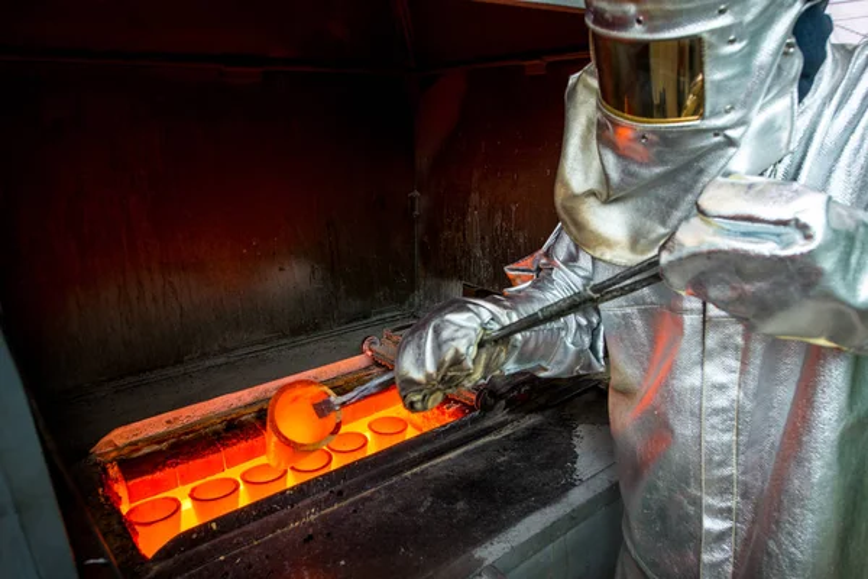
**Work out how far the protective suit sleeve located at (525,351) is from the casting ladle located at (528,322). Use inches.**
8in

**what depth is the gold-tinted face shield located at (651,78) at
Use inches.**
44in

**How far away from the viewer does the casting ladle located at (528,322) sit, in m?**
1.27m

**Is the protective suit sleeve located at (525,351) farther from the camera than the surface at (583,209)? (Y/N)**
Y

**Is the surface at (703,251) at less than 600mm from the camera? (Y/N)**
N

